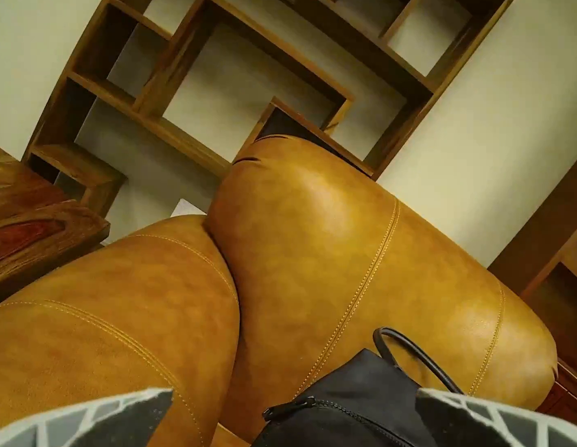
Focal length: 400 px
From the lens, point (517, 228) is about 1.76 meters away.
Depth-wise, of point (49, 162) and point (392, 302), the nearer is point (392, 302).
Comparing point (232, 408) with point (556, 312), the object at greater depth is point (556, 312).
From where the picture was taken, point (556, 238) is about 1.51 meters away.
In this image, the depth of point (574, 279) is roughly 1.61 meters.
